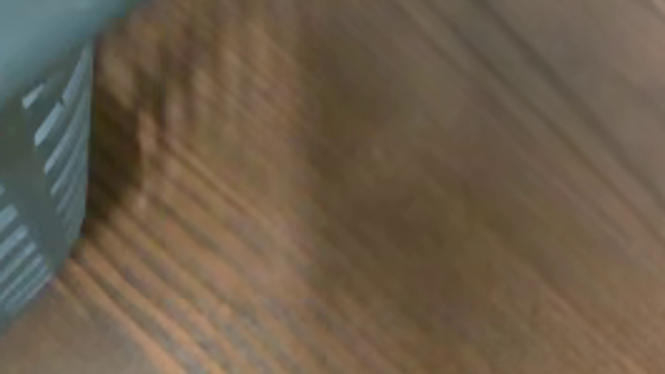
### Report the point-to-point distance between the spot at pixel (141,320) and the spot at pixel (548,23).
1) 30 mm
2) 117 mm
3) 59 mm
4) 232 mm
4

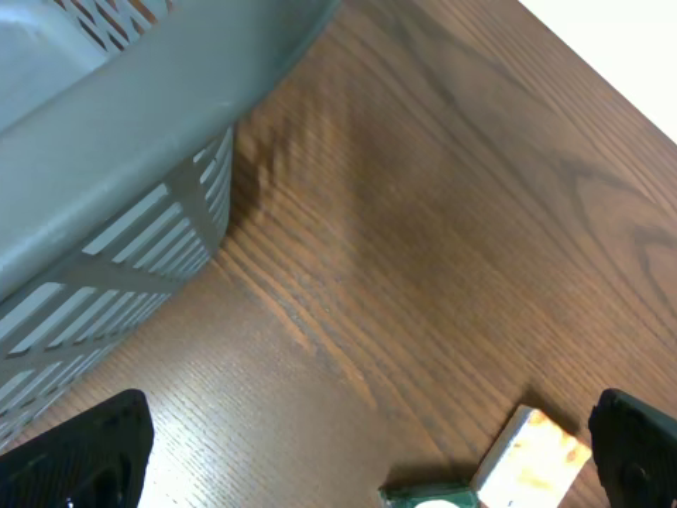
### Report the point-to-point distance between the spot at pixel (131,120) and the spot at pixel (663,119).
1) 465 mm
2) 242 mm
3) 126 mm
1

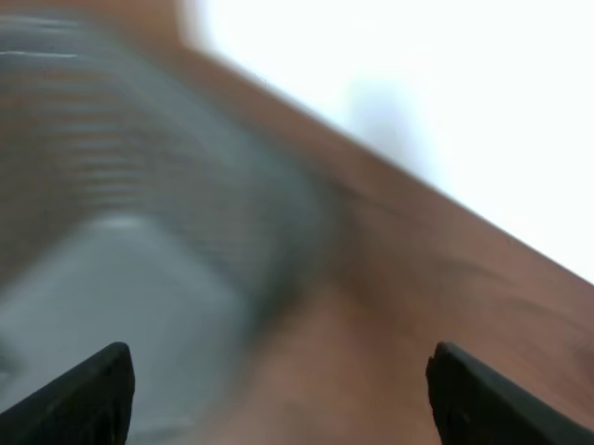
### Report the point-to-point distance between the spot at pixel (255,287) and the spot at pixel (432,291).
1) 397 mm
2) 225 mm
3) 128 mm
2

